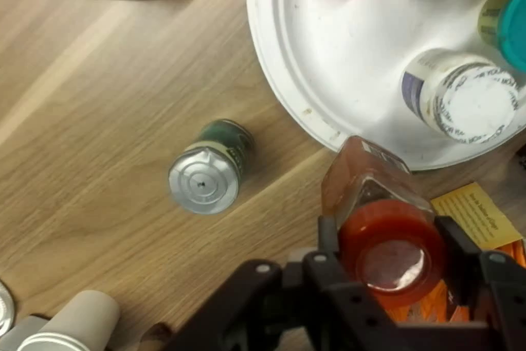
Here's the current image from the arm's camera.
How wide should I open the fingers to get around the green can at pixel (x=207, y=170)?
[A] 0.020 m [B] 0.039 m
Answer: B
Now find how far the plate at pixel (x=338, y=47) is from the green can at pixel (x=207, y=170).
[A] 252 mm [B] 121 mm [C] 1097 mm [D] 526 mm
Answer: B
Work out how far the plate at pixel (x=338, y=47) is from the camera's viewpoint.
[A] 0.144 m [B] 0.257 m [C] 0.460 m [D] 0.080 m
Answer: B
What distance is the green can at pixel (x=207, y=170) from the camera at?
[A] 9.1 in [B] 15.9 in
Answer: A
